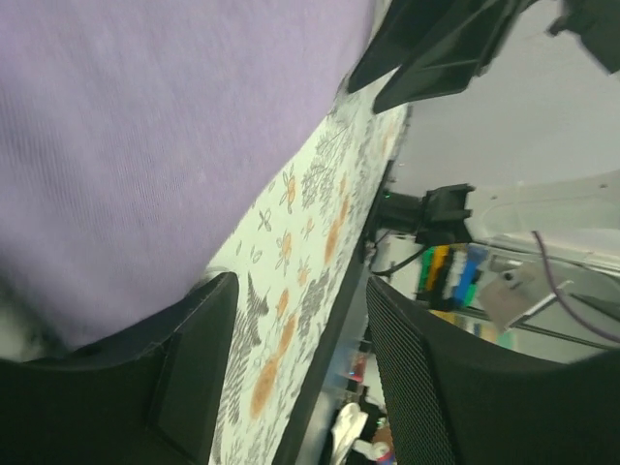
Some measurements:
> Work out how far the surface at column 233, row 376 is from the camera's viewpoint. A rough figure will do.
20 centimetres.
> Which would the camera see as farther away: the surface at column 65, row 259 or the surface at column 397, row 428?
The surface at column 397, row 428.
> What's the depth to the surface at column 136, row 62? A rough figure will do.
9 centimetres.
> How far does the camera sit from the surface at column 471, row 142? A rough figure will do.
80 centimetres.
